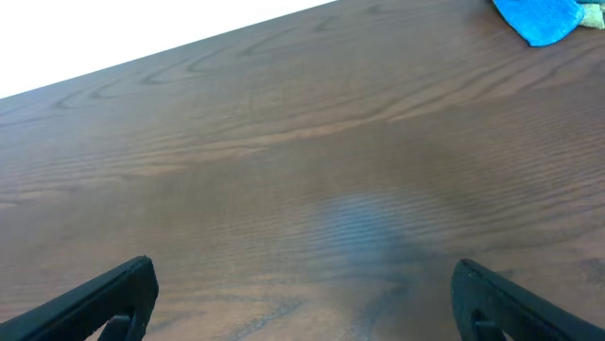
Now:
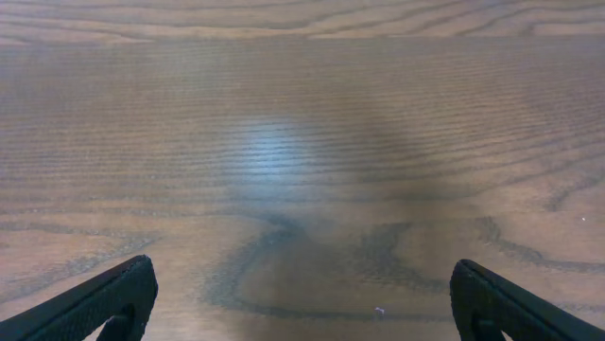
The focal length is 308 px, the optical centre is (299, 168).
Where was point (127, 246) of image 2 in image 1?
[282, 308]
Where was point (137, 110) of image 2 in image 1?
[269, 202]
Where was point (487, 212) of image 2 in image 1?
[592, 254]
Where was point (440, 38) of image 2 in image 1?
[505, 97]
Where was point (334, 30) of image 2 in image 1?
[406, 111]
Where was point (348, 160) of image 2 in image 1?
[442, 220]
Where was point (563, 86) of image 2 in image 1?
out of view
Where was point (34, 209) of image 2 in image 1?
[215, 285]
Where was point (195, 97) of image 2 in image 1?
[308, 186]
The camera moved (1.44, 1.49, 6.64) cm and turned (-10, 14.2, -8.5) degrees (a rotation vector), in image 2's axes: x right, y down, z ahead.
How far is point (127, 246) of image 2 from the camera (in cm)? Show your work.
In image 1: (282, 308)
Lens distortion: small
With the camera's turn undone = (282, 308) rotated by (10, -14.2, 8.5) degrees = (189, 243)
Parallax in x = 189 - 127 = 62 px
Pixels from centre = 189 - 299 = -110 px
Depth = (focal length · move right - pixels from centre · move ahead) / parallax = (308 · 1.44 - (-110) · 6.64) / 62 = (443.52 - (-730.4)) / 62 = 1173.92 / 62 = 18.9 cm
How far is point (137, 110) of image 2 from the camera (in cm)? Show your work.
In image 1: (269, 202)
Lens distortion: small
With the camera's turn undone = (269, 202) rotated by (10, -14.2, 8.5) degrees = (188, 137)
Parallax in x = 188 - 137 = 51 px
Pixels from centre = 188 - 299 = -111 px
Depth = (focal length · move right - pixels from centre · move ahead) / parallax = (308 · 1.44 - (-111) · 6.64) / 51 = (443.52 - (-737.04)) / 51 = 1180.56 / 51 = 23.1 cm
